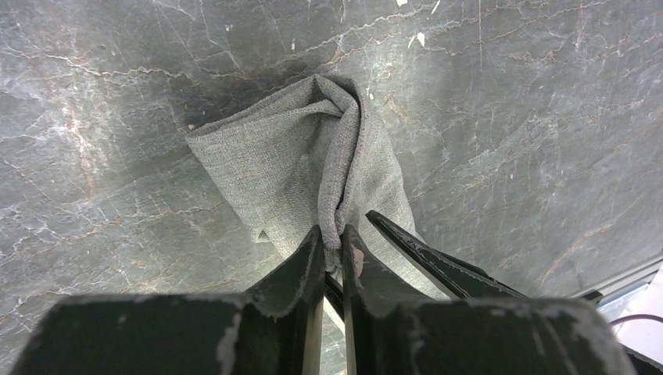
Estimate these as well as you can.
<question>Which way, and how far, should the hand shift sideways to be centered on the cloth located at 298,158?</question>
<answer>left by 16 millimetres</answer>
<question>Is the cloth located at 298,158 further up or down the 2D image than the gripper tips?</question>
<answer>up</answer>
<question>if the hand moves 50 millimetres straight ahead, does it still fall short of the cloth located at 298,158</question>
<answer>no</answer>
